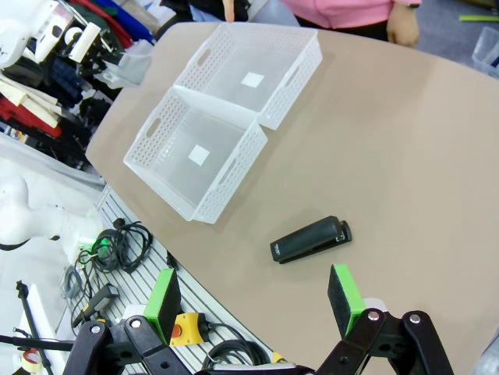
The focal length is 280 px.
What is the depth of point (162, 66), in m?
0.836
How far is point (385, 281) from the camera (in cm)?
35.7
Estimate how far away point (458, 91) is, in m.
0.375
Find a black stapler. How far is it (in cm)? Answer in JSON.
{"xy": [330, 232], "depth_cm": 36.9}
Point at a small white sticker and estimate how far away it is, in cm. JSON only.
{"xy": [198, 155], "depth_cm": 60.7}
